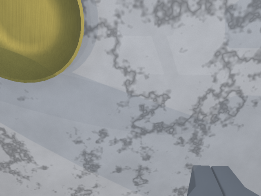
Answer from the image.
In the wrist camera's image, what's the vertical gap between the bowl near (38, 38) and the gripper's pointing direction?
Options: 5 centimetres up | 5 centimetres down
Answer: 5 centimetres up
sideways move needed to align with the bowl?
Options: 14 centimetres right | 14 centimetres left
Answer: 14 centimetres left
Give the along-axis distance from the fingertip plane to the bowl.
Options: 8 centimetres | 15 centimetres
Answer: 15 centimetres
